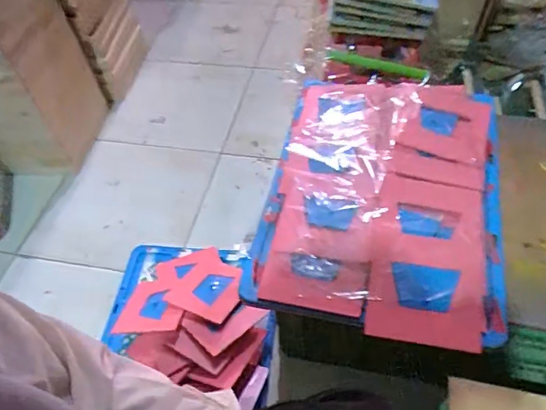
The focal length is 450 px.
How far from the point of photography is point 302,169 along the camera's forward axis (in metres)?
0.73

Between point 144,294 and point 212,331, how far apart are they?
0.20 metres

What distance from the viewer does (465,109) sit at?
74.7cm

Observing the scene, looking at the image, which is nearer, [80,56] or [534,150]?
[534,150]

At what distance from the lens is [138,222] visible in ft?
3.76

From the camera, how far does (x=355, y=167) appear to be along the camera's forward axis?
705mm

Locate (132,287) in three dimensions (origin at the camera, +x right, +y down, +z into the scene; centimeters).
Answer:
(-31.3, 18.4, 100.9)

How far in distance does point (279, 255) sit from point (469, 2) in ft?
3.28

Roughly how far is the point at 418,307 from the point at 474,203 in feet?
0.61

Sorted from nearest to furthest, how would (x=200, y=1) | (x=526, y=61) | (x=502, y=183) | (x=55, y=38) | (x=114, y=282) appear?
(x=502, y=183), (x=114, y=282), (x=55, y=38), (x=526, y=61), (x=200, y=1)

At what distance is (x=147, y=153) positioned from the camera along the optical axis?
4.233 ft

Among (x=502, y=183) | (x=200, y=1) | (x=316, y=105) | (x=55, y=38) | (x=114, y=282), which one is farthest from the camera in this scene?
(x=200, y=1)

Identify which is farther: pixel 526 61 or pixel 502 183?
pixel 526 61

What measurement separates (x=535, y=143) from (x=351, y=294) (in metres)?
0.45

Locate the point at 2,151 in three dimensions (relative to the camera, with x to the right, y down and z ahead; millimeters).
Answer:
(-696, -138, 1168)

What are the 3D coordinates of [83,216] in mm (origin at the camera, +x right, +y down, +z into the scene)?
(-494, 30, 1181)

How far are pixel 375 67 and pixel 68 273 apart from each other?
842mm

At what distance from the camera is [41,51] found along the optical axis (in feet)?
4.00

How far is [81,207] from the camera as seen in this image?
47.40 inches

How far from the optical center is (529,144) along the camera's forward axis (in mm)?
760

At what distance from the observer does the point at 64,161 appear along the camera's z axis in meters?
1.19

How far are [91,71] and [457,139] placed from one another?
1.01 meters
